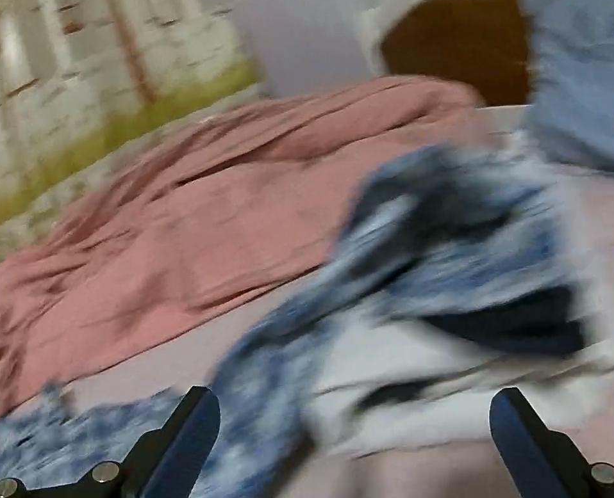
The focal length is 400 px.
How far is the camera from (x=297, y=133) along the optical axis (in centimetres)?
72.4

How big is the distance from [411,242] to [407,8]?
1056 millimetres

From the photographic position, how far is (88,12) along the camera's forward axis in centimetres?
90.6

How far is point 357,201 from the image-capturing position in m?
0.251

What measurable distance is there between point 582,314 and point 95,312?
60.8 cm

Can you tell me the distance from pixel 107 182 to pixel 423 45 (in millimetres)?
901

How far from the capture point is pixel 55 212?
40.37 inches

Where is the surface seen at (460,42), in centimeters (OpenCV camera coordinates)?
(37.2, -54.1, 85.5)

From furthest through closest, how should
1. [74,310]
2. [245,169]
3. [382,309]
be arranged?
[245,169] > [74,310] > [382,309]

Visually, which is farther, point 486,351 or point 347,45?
point 347,45

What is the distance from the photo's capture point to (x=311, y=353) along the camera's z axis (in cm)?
26.3

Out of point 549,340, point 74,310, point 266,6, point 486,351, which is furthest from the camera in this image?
point 266,6

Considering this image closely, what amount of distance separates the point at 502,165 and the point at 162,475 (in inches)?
7.62

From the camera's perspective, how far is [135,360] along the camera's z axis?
1.705 ft

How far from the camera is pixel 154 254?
21.96 inches

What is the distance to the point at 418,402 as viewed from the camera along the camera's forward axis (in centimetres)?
22.6

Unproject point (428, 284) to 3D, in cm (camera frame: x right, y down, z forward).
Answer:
(6.8, 1.9, 21.2)

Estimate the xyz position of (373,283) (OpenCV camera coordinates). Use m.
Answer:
(0.043, 0.022, 0.251)

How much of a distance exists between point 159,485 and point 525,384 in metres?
0.212

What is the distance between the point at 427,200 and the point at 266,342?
147 millimetres

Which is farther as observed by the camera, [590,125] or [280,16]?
[280,16]

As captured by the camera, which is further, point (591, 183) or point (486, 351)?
point (591, 183)

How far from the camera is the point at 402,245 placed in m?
0.248
